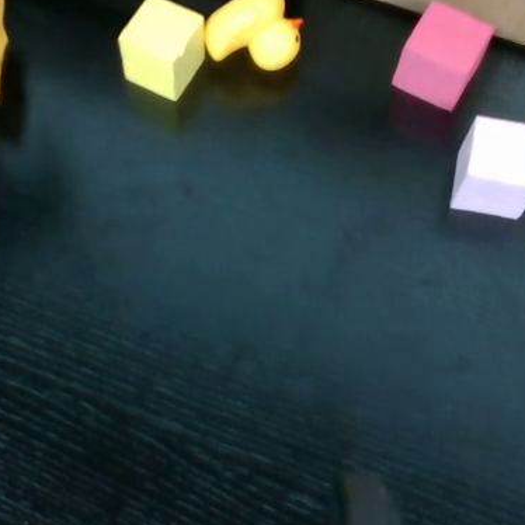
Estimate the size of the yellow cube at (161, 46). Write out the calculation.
Real span ≈ 5.2 cm
Endpoints: (141, 88), (182, 6)
Apparent span = √((182 - 141)² + (88 - 6)²) = 92 px
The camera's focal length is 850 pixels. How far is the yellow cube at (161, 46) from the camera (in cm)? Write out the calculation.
Distance from the camera = focal length · real span / apparent span = 850 · 5.2 / 92 = 48.0 cm
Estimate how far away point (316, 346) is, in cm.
44.4
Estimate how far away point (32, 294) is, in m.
0.457
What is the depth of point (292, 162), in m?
0.489
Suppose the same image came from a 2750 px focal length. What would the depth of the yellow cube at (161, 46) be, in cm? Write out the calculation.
Distance from the camera = focal length · real span / apparent span = 2750 · 5.2 / 92 = 155.4 cm
